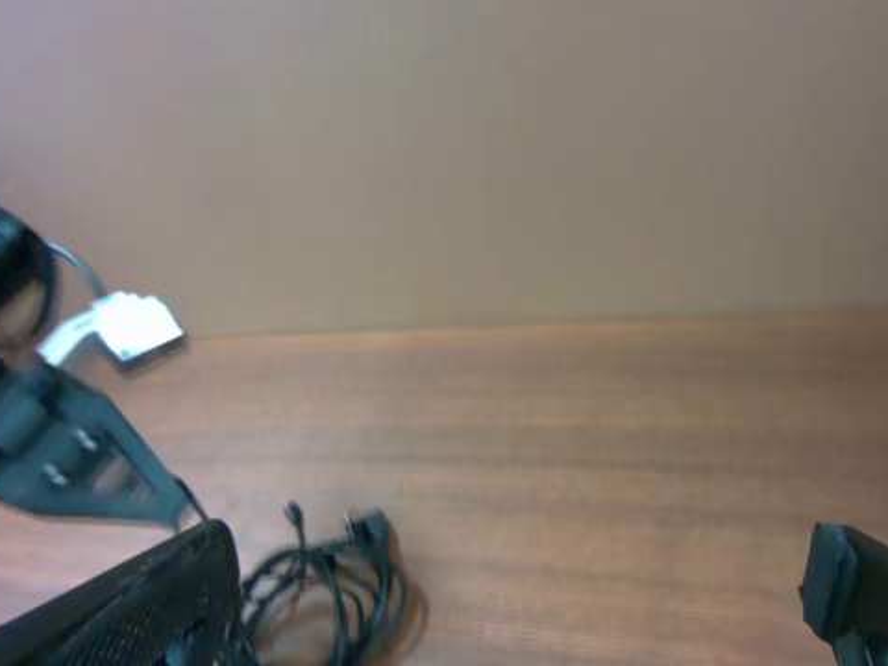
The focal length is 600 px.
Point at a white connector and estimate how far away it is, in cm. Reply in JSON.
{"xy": [132, 322], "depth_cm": 36.0}
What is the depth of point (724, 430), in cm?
48.6
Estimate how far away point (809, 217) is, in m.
0.567
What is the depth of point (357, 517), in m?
0.475
